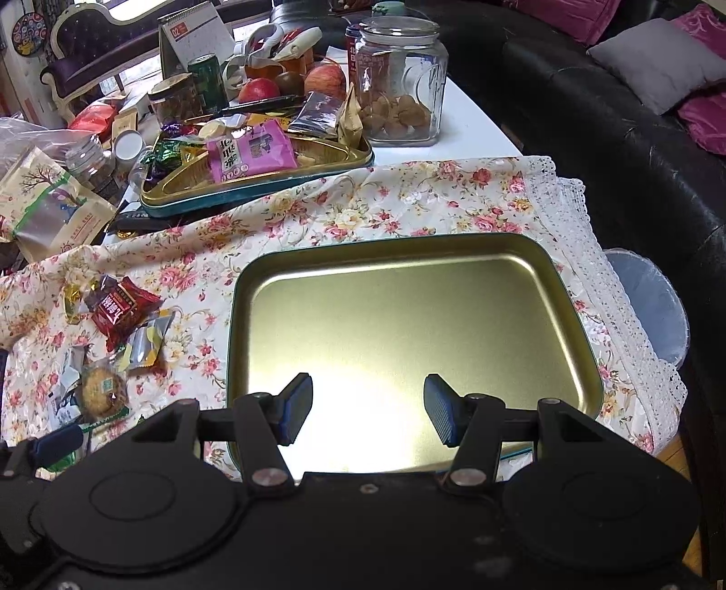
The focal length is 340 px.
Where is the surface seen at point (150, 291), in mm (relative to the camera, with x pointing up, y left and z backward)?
(8, 253, -329)

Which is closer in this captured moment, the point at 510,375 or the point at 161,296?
the point at 510,375

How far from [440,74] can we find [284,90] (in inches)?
11.36

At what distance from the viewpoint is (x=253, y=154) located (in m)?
0.358

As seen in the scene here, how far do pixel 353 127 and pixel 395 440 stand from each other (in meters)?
0.352

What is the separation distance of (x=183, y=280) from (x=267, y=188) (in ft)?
0.464

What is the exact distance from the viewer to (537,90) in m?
0.717

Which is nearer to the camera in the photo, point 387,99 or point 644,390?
point 644,390

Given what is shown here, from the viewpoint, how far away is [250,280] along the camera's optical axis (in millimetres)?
310

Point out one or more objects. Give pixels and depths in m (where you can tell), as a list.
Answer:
- bin (654, 304): 0.398 m
- glass jar (399, 86)

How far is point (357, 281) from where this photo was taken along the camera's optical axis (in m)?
0.326

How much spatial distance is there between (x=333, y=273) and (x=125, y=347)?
23.6 cm

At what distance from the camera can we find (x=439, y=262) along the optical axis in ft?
1.109

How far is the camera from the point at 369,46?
35.0 centimetres

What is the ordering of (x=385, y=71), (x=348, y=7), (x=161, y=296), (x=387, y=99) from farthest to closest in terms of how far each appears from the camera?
(x=348, y=7) > (x=387, y=99) > (x=385, y=71) > (x=161, y=296)

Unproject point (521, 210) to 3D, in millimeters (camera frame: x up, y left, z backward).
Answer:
(109, -188, -385)

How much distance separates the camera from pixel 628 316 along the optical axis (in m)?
0.298

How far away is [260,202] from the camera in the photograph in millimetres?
340
